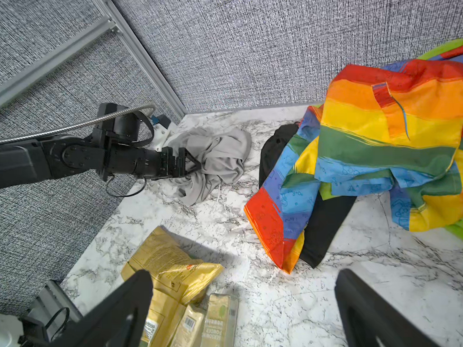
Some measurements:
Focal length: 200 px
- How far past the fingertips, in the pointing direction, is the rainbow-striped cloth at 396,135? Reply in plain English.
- Looks like 24.4 centimetres.
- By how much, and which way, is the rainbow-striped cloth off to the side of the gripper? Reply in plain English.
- Something like 25.0 centimetres right.
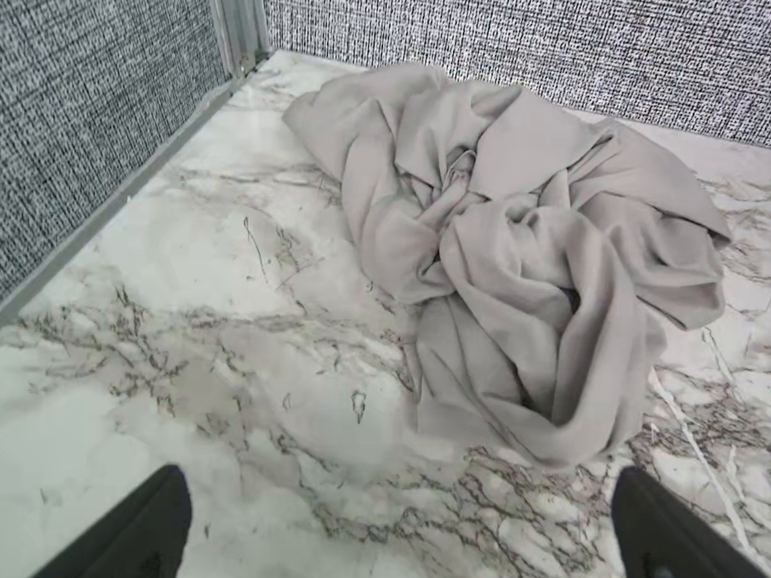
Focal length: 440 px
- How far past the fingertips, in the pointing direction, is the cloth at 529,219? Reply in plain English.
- Looks like 15.7 centimetres.
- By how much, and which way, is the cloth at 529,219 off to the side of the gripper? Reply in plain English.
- Something like 7.4 centimetres right.
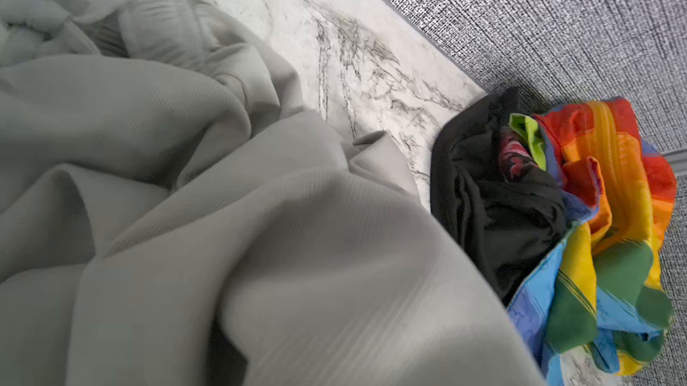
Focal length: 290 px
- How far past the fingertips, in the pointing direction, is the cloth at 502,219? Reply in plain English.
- Looks like 16.9 centimetres.
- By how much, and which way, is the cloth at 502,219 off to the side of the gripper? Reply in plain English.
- Something like 17.2 centimetres right.
